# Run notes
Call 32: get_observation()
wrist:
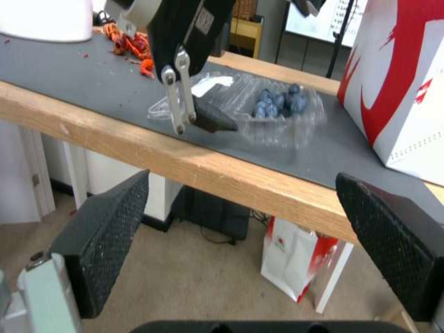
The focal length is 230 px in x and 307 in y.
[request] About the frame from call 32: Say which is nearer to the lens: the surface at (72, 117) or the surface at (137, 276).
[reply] surface at (72, 117)
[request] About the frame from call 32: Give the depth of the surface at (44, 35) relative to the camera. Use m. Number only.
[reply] 0.457
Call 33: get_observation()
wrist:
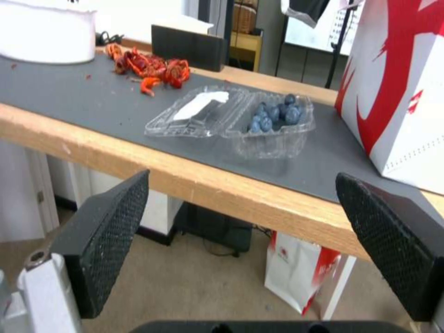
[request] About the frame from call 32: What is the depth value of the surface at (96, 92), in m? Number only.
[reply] 0.311
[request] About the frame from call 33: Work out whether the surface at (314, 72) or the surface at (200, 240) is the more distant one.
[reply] surface at (314, 72)
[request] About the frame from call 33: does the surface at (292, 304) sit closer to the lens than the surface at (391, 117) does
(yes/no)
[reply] No
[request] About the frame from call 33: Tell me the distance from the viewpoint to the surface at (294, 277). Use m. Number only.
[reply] 0.989
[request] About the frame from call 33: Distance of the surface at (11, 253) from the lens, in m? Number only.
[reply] 1.082
